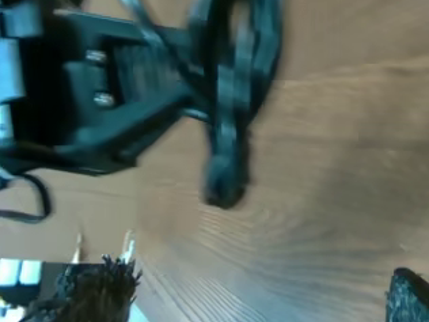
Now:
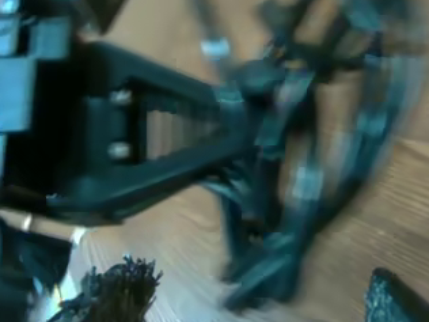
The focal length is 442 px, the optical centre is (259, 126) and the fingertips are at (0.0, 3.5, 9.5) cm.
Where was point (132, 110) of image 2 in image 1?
[109, 65]
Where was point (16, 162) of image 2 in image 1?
[22, 123]
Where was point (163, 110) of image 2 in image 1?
[134, 59]
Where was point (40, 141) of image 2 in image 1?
[39, 107]
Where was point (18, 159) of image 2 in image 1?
[23, 121]
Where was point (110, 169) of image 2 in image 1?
[100, 114]
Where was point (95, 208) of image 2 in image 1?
[99, 149]
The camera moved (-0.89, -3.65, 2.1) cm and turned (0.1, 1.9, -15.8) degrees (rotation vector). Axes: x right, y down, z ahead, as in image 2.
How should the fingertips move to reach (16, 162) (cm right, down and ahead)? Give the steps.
Match in image 1: (22, 123)
Lens distortion: small
With the camera's turn undone = (22, 123) rotated by (-0.1, -1.9, 15.8) degrees = (13, 56)
Disparity in y = 56 - 162 = -106 px
Pixels from centre = 56 - 126 = -70 px
Depth = (focal length * move down - pixels from centre * move ahead) / disparity = (442 * (-3.65) - (-70) * 2.1) / (-106) = (-1613.3 - (-147)) / (-106) = -1466.3 / (-106) = 13.8 cm
Right of the camera = (x - centre x) * depth / focal length = (16 - 259) * 13.8 / 442 = -7.6 cm
Down from the camera = (y - centre y) * depth / focal length = (162 - 126) * 13.8 / 442 = 1.1 cm
Offset = (right, down, depth) - fingertips = (-7.6, 1.1, 13.8) - (0.0, 3.5, 9.5) = (-7.6, -2.4, 4.3) cm
Between the fingers? no
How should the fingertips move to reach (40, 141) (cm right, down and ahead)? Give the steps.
Match in image 1: (39, 107)
Lens distortion: small
With the camera's turn undone = (39, 107) rotated by (-0.1, -1.9, 15.8) degrees = (34, 45)
Disparity in y = 45 - 141 = -96 px
Pixels from centre = 45 - 126 = -81 px
Depth = (focal length * move down - pixels from centre * move ahead) / disparity = (442 * (-3.65) - (-81) * 2.1) / (-96) = (-1613.3 - (-170.1)) / (-96) = -1443.2 / (-96) = 15.0 cm
Right of the camera = (x - centre x) * depth / focal length = (40 - 259) * 15.0 / 442 = -7.4 cm
Down from the camera = (y - centre y) * depth / focal length = (141 - 126) * 15.0 / 442 = 0.5 cm
Offset = (right, down, depth) - fingertips = (-7.4, 0.5, 15.0) - (0.0, 3.5, 9.5) = (-7.4, -3.0, 5.5) cm
Between the fingers? no
